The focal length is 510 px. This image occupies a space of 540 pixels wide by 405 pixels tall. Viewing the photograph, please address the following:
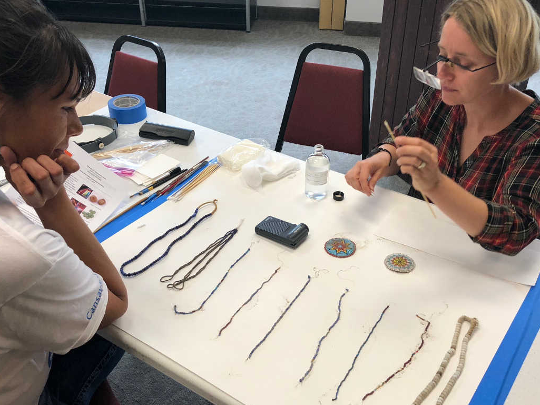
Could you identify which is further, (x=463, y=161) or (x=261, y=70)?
(x=261, y=70)

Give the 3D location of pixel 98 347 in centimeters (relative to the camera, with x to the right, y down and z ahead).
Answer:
(-44, 37, 131)

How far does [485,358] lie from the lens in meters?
1.04

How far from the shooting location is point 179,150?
1775 millimetres

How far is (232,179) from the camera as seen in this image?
1629 mm

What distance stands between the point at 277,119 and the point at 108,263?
2.64m

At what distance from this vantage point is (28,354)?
103 cm

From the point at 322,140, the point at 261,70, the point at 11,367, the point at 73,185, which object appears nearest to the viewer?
the point at 11,367

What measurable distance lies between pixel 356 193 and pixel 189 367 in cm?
76

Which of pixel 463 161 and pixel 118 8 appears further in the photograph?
pixel 118 8

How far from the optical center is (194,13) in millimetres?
5237

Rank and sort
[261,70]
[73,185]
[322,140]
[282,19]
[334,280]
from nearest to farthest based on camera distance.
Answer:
[334,280], [73,185], [322,140], [261,70], [282,19]

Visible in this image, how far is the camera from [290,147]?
11.1 feet

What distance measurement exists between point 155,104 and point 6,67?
144 cm

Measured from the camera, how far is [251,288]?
4.00ft

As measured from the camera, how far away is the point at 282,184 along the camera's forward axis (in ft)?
5.29

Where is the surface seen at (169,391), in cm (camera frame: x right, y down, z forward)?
(-37, 69, 189)

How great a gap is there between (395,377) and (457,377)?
119 millimetres

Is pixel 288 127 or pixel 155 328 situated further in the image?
pixel 288 127

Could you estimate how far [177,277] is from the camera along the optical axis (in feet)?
4.11

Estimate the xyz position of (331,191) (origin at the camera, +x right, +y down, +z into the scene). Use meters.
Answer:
(0.19, -0.03, 1.57)

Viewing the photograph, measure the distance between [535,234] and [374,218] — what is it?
41cm

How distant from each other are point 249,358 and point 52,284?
0.41 meters
